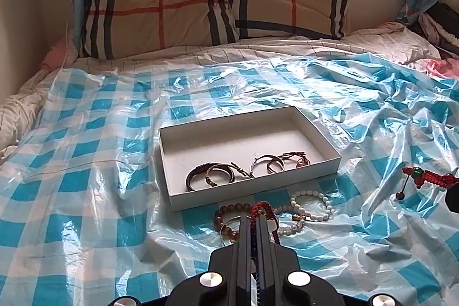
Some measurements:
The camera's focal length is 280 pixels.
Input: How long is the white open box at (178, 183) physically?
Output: Approximately 306 mm
